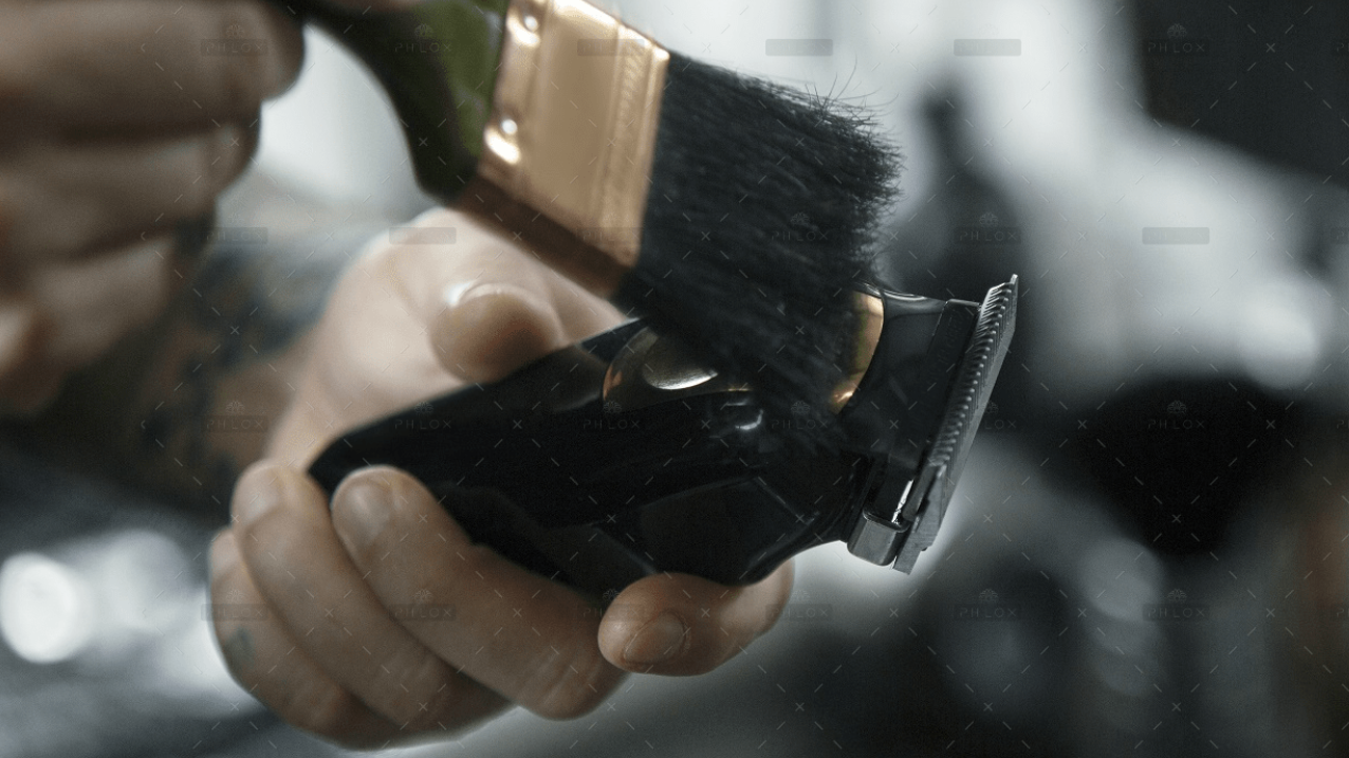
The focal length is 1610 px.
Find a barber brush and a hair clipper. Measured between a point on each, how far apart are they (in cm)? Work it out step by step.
Barber brush: pixel (636, 167), depth ~ 32.4 cm
Hair clipper: pixel (702, 448), depth ~ 32.6 cm
Difference across the image ~ 5.8 cm
Depth difference = 32.6 - 32.4 = 0.2 cm
Total distance = sqrt(difference across the image**2 + depth difference**2) = sqrt(5.8**2 + 0.2**2) = 5.8 cm
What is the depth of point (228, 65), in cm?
33.4
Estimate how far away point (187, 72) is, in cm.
33.2
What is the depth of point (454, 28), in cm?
32.2
